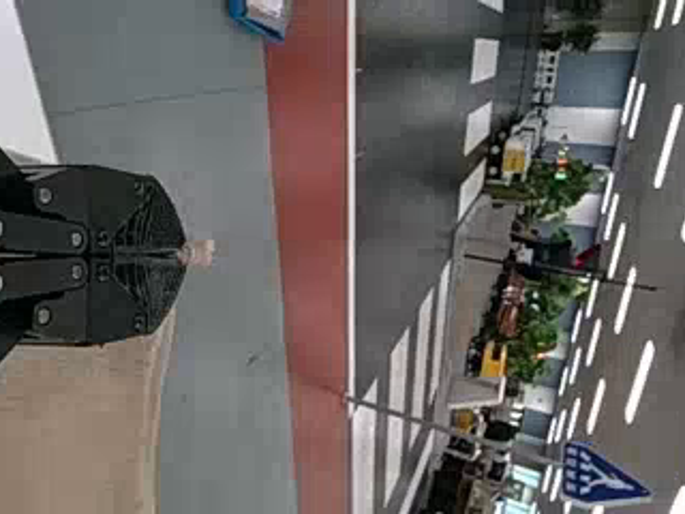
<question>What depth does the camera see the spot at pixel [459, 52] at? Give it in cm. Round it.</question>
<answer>506 centimetres.</answer>
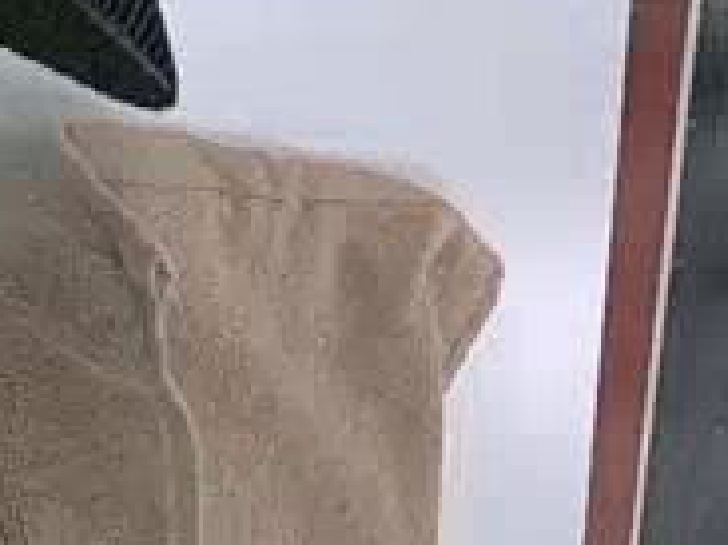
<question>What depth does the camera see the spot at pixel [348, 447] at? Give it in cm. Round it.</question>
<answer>40 centimetres.</answer>
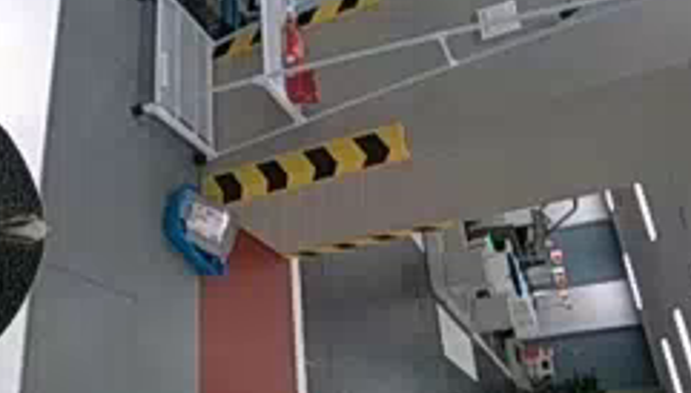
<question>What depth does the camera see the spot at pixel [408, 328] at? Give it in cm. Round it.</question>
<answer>520 centimetres.</answer>
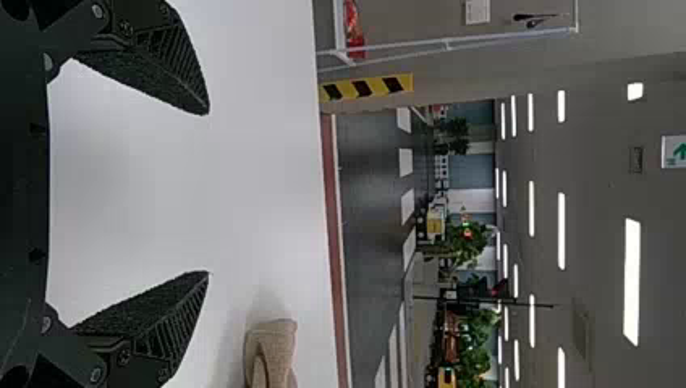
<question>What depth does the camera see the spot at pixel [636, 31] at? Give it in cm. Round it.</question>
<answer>166 centimetres.</answer>
